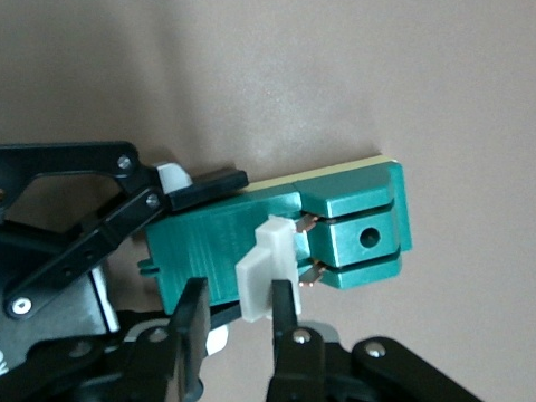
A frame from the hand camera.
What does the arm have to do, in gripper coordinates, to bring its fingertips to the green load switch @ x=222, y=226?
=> 0.3 in left, then 1.0 in up, then 1.0 in forward
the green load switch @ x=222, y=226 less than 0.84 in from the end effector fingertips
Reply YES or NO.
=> NO
